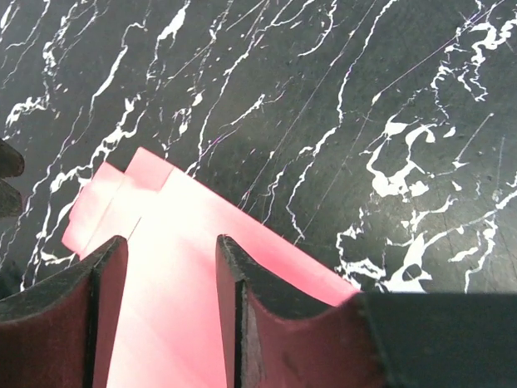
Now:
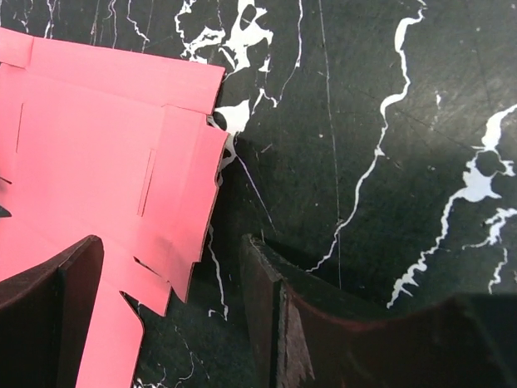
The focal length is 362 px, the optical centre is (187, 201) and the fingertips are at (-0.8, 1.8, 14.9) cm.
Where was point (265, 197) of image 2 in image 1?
out of view
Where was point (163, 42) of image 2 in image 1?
[319, 248]
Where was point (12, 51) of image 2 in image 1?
[144, 169]
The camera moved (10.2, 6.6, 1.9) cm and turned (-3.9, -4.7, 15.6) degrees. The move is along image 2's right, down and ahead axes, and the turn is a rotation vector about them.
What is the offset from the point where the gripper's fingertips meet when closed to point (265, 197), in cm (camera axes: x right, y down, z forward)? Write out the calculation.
Match in image 1: out of view, so can't triangulate
Estimated depth ≈ 14.8 cm
Right of the camera = (x - centre x) * depth / focal length = (265 - 187) * 14.8 / 362 = 3.2 cm
Down from the camera = (y - centre y) * depth / focal length = (197 - 201) * 14.8 / 362 = -0.2 cm
From the fingertips = (right, down, depth) - fingertips = (3.2, -0.2, 14.8) - (-0.8, 1.8, 14.9) = (4.0, -2.0, -0.1) cm
Between the fingers? maybe
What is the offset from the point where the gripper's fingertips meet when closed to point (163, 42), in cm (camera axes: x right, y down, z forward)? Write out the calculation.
Match in image 1: (319, 248)
Lens distortion: small
Without the rotation = (319, 248) rotated by (3.9, 4.7, -15.6) degrees = (358, 182)
Shift in x = 358 - 163 = 195 px
Pixels from centre = 358 - 187 = 171 px
Depth = (focal length * move right - pixels from centre * move ahead) / shift = (362 * 10.2 - 171 * 1.9) / 195 = (3692.4 - 324.9) / 195 = 3367.5 / 195 = 17.3 cm
Right of the camera = (x - centre x) * depth / focal length = (163 - 187) * 17.3 / 362 = -1.1 cm
Down from the camera = (y - centre y) * depth / focal length = (42 - 201) * 17.3 / 362 = -7.6 cm
From the fingertips = (right, down, depth) - fingertips = (-1.1, -7.6, 17.3) - (-0.8, 1.8, 14.9) = (-0.3, -9.4, 2.4) cm
Between the fingers? no
